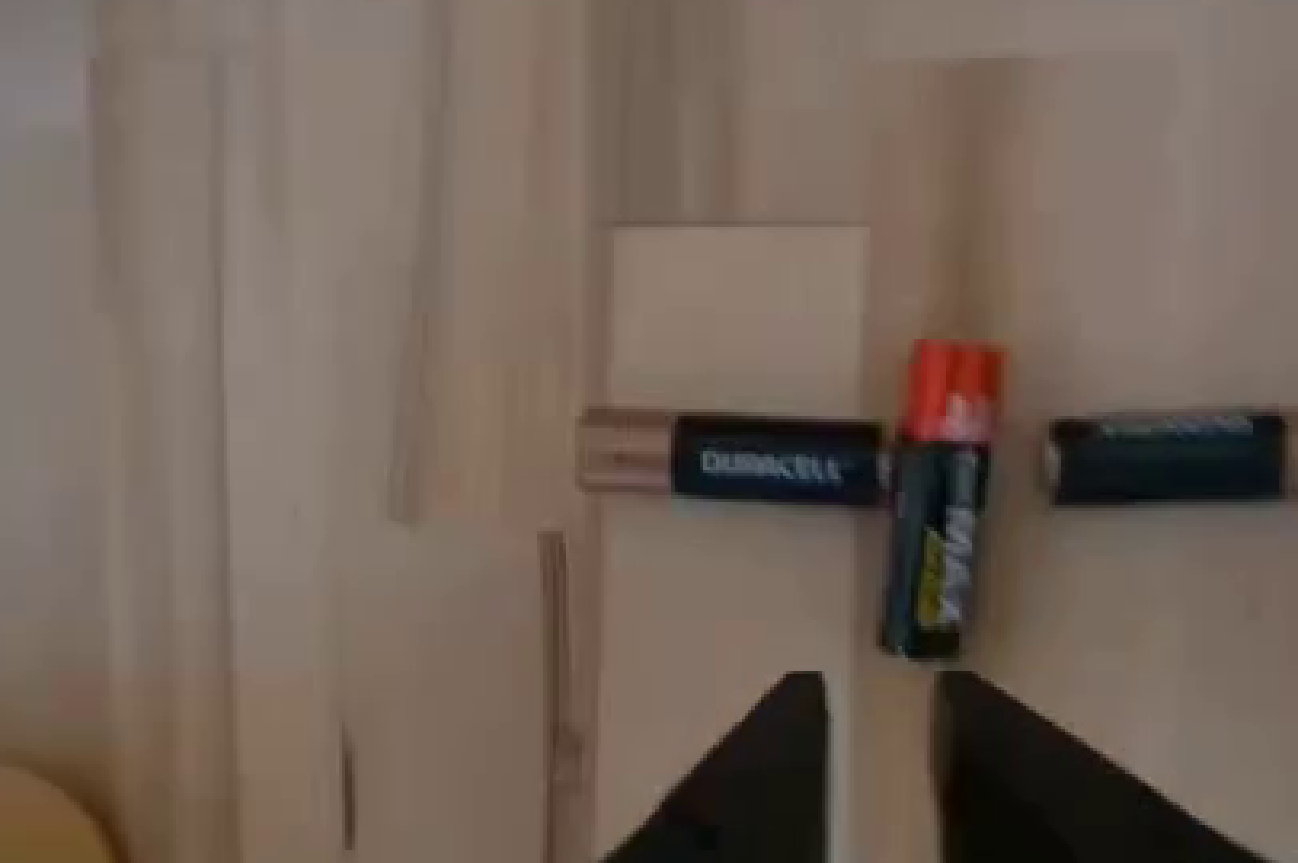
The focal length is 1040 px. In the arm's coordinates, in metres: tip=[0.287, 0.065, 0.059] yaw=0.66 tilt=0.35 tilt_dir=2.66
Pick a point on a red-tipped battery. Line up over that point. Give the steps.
Red-tipped battery: pixel (938, 548)
Where the gripper would land: (890, 653)
Error right in the picture ≈ 0.006 m
Error up in the picture ≈ 0.016 m
Picture right, in the arm's axes = (cos(yaw), sin(yaw)) = (cos(0.66), sin(0.66)) = (0.790, 0.613)
Picture up, in the arm's axes = (-sin(yaw), cos(yaw)) = (-0.613, 0.790)
Move = error right · picture right + error up · picture up = 0.006 · (0.790, 0.613) + 0.016 · (-0.613, 0.790) = (-0.005, 0.016) m
Goal = tip + move = (0.287, 0.065) + (-0.005, 0.016) = (0.282, 0.081) m
Distance to move = √((-0.005)² + 0.016²) = 0.017 m
Lined up to begin with (within 0.02 m)? 0.017 < 0.02, so yes
